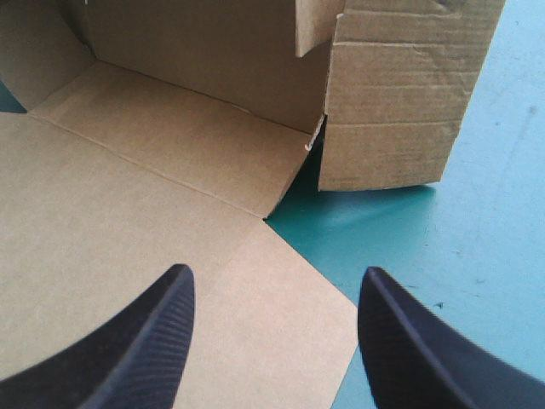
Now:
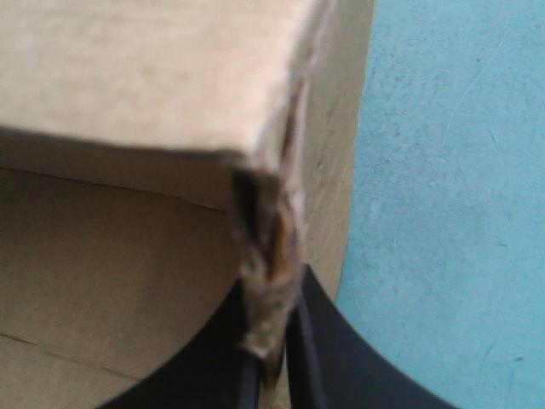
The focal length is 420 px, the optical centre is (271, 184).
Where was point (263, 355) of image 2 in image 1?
on the gripper
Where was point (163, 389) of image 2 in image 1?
on the gripper
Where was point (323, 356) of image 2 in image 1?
on the gripper
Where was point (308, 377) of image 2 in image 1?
on the gripper
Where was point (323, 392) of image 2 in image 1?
on the gripper
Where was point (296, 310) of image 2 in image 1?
on the gripper
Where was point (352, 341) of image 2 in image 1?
on the gripper
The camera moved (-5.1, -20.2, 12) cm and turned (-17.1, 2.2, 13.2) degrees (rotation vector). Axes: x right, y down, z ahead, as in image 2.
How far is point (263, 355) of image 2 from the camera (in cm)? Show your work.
Same point in image 1: it moves with the camera, so can't triangulate
Depth by eye ≈ 7.9 cm
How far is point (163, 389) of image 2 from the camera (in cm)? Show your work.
Same point in image 1: it moves with the camera, so can't triangulate
Depth by eye ≈ 6.3 cm
